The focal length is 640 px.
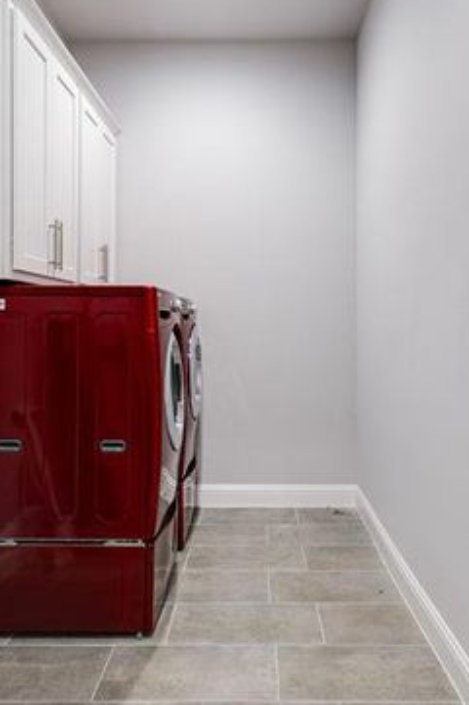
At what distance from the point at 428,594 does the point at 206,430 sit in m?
1.91

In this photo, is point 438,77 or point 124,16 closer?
point 438,77

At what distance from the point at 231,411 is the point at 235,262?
2.98ft

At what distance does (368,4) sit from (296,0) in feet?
1.27

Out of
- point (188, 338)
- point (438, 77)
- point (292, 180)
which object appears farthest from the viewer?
point (292, 180)

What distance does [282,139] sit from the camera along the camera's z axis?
3829mm

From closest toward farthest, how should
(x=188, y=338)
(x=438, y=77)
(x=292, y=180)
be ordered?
1. (x=438, y=77)
2. (x=188, y=338)
3. (x=292, y=180)

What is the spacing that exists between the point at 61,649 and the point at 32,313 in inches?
45.9

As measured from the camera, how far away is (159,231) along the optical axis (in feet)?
12.8

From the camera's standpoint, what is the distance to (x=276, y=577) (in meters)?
2.85

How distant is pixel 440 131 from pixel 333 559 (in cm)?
197

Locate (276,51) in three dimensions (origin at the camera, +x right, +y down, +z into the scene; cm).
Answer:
(26, -183, 380)

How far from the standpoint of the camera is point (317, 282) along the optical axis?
388 cm

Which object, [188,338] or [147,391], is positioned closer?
[147,391]

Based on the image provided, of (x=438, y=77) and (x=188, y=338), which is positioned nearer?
(x=438, y=77)

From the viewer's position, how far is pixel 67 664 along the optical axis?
2.15 meters

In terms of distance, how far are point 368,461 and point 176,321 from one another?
57.1 inches

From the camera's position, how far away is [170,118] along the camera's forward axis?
3.84 meters

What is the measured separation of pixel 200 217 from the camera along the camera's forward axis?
12.7 ft

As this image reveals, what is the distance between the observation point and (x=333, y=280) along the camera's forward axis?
153 inches

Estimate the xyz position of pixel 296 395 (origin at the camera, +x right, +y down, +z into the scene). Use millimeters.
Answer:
(378, 258, 3928)

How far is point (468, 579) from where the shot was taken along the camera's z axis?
1846mm

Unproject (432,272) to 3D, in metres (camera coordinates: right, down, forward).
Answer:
(0.69, -0.28, 2.19)
